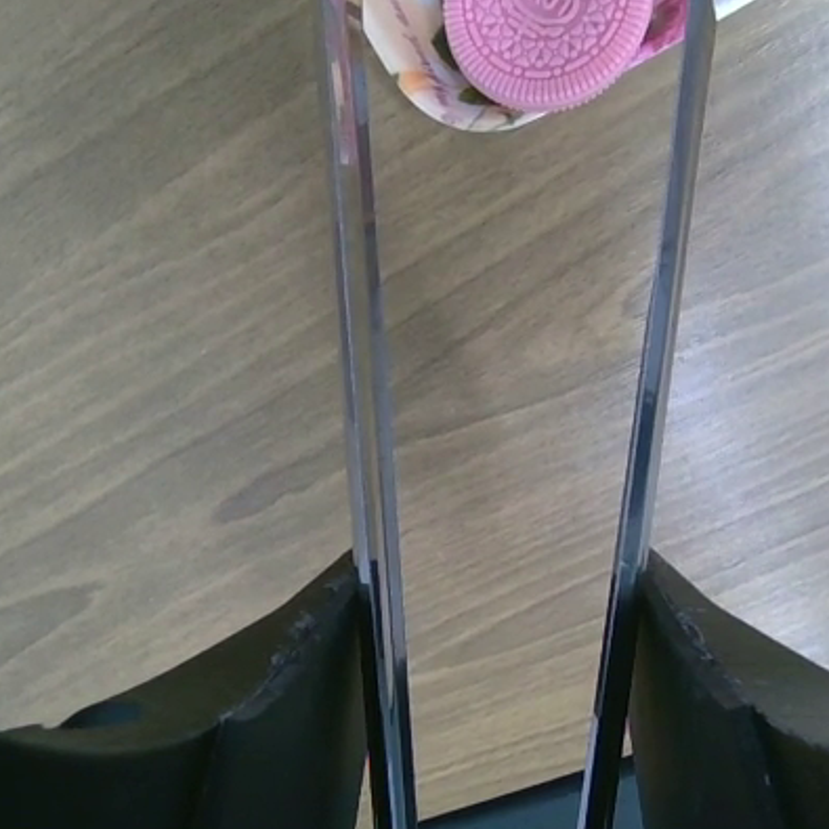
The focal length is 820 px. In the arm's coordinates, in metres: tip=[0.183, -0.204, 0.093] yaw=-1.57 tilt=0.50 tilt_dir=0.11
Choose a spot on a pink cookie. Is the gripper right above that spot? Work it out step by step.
Pink cookie: at (546, 28)
Going straight down, the gripper lands at: (518, 412)
Offset right in the image ≈ 0.007 m
Offset up in the image ≈ 0.093 m
Image right, in the arm's axes = (cos(yaw), sin(yaw)) = (cos(-1.57), sin(-1.57)) = (0.001, -1.000)
Image up, in the arm's axes = (-sin(yaw), cos(yaw)) = (1.000, 0.001)
Move = offset right × image right + offset up × image up = 0.007 × (0.001, -1.000) + 0.093 × (1.000, 0.001) = (0.093, -0.007) m
New position = tip + move = (0.183, -0.204) + (0.093, -0.007) = (0.276, -0.211) m
Length of the move = √(0.093² + (-0.007)²) = 0.093 m
Lined up (within 0.02 m)? 0.093 ≥ 0.02, so no
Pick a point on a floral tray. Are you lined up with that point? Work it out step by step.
Floral tray: at (410, 11)
Going straight down, the gripper lands at: (518, 412)
Offset right in the image ≈ -0.024 m
Offset up in the image ≈ 0.098 m
Image right, in the arm's axes = (cos(yaw), sin(yaw)) = (cos(-1.57), sin(-1.57)) = (0.001, -1.000)
Image up, in the arm's axes = (-sin(yaw), cos(yaw)) = (1.000, 0.001)
Move = offset right × image right + offset up × image up = -0.024 × (0.001, -1.000) + 0.098 × (1.000, 0.001) = (0.098, 0.024) m
New position = tip + move = (0.183, -0.204) + (0.098, 0.024) = (0.281, -0.180) m
Length of the move = √(0.098² + 0.024²) = 0.101 m
Lined up (within 0.02 m)? 0.101 ≥ 0.02, so no
